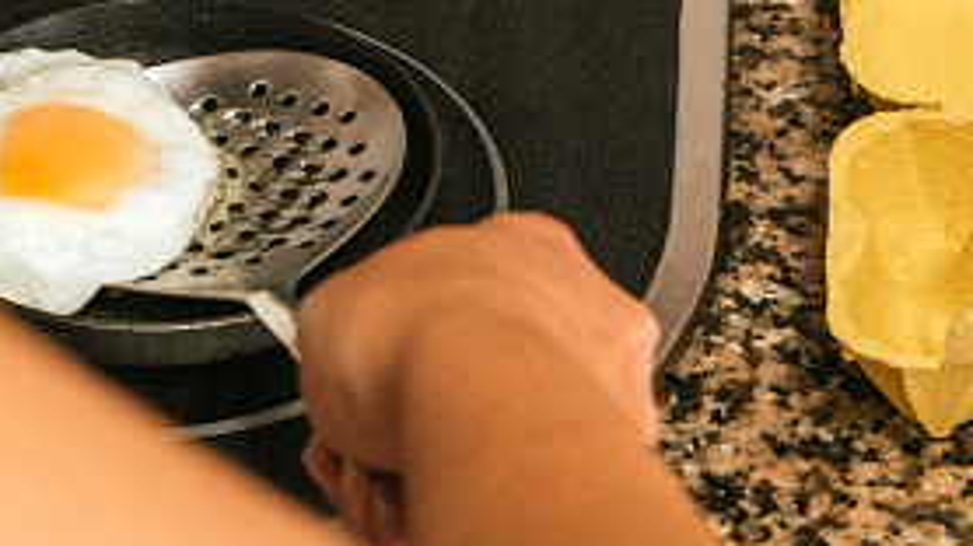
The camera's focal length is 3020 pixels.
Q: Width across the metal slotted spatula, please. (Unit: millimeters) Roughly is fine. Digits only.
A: 77
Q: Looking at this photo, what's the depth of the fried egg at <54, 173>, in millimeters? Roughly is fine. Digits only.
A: 867
